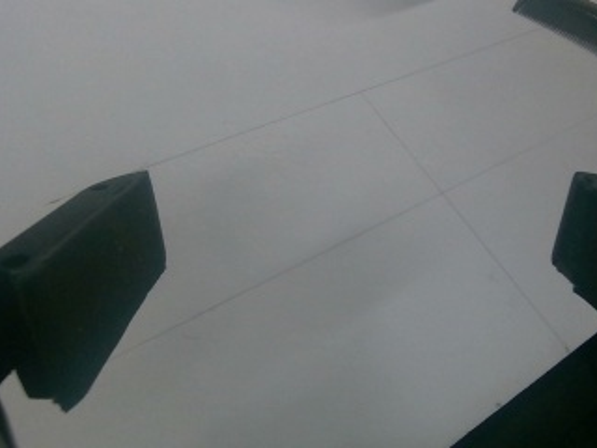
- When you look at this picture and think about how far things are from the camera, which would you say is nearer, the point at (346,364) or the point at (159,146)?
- Pretty sure it's the point at (346,364).
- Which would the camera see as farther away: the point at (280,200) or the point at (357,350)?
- The point at (280,200) lies farther out.
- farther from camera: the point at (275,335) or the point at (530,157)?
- The point at (530,157) is deeper.
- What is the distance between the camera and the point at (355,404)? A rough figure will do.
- It's 18cm away.
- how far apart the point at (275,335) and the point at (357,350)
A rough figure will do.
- That's roughly 4cm.
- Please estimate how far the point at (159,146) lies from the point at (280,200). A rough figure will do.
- Around 8cm.
